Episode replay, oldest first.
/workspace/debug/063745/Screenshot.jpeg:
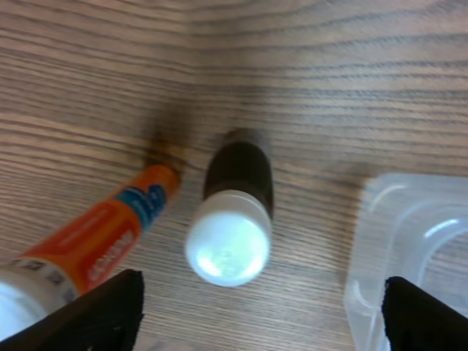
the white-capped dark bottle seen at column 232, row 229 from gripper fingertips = 2.0 cm
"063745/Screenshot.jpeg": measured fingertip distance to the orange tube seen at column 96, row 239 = 6.9 cm
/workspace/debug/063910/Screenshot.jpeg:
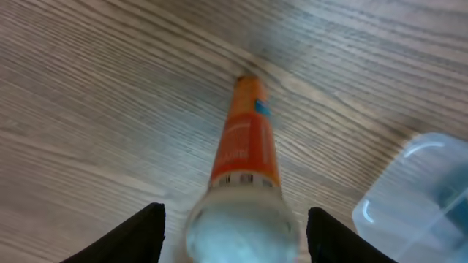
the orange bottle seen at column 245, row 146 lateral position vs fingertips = right 0.5 cm
